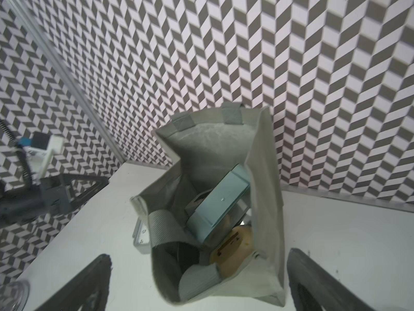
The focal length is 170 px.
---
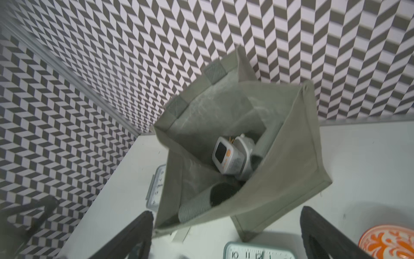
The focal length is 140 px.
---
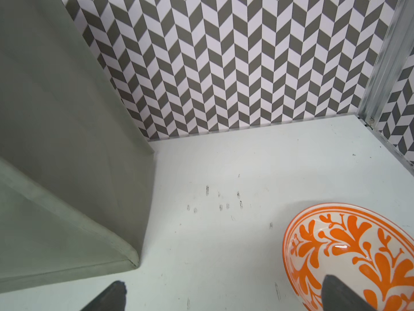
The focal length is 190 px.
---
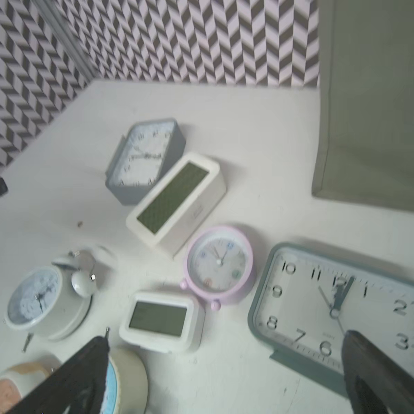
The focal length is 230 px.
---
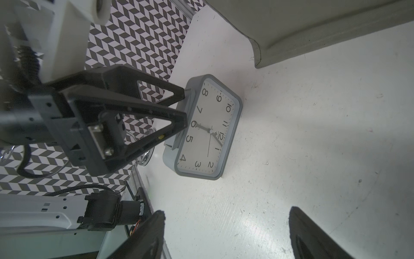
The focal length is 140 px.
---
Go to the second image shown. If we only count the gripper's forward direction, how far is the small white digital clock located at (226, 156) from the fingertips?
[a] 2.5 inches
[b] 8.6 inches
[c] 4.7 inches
[b] 8.6 inches
